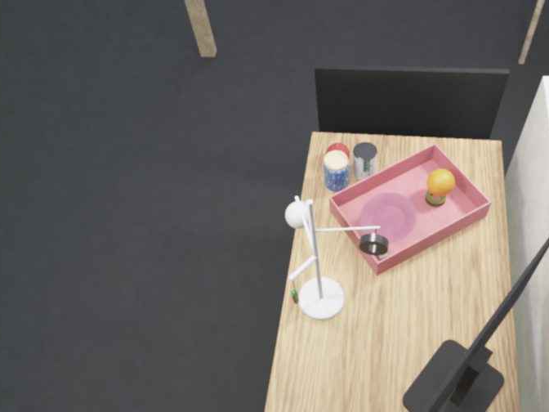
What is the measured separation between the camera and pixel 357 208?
66.06 inches

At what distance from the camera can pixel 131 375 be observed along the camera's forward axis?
2.15m

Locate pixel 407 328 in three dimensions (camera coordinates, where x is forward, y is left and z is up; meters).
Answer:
(1.455, -0.353, -0.324)

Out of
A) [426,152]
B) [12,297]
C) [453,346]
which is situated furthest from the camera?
[12,297]

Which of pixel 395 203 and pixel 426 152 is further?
pixel 426 152

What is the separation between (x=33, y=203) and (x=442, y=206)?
199.6 centimetres

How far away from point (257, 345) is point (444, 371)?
93.8 centimetres

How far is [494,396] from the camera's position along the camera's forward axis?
132.4cm

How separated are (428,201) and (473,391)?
21.95 inches

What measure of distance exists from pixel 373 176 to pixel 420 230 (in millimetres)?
213

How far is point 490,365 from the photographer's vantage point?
1366 millimetres

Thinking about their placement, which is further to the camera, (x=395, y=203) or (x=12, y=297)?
(x=12, y=297)

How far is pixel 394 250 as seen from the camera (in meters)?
1.58

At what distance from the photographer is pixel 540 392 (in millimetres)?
1349

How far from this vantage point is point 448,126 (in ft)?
6.58

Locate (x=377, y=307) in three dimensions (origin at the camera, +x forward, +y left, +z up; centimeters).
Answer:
(149.6, -28.2, -27.8)

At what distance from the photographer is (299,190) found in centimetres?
254.9

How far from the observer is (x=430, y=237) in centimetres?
152.6

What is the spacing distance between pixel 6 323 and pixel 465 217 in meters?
1.92

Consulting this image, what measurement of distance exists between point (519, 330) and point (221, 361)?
1.10m

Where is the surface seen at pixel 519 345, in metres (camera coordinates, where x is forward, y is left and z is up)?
(1.567, -0.703, -0.399)

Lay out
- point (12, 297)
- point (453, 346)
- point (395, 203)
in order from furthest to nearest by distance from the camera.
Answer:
point (12, 297) → point (395, 203) → point (453, 346)
